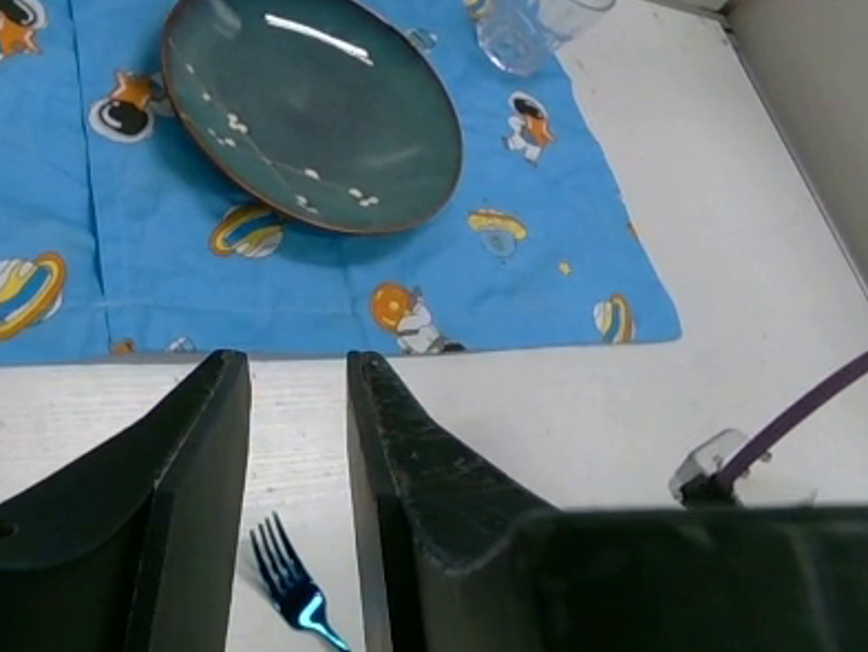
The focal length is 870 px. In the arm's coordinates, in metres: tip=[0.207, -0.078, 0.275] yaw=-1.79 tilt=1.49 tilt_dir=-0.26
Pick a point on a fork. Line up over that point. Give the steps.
Fork: at (299, 600)
Where the gripper would land: (31, 644)
Gap right in the picture ≈ 0.122 m
Gap up in the picture ≈ 0.029 m
Picture right, in the arm's axes = (cos(yaw), sin(yaw)) = (cos(-1.79), sin(-1.79)) = (-0.217, -0.976)
Picture up, in the arm's axes = (-sin(yaw), cos(yaw)) = (0.976, -0.217)
Move = gap right · picture right + gap up · picture up = 0.122 · (-0.217, -0.976) + 0.029 · (0.976, -0.217) = (0.002, -0.125) m
New position = tip + move = (0.207, -0.078) + (0.002, -0.125) = (0.209, -0.203) m
Distance to move = √(0.002² + (-0.125)²) = 0.125 m
Lined up before moving (within 0.02 m)? 0.125 ≥ 0.02, so no
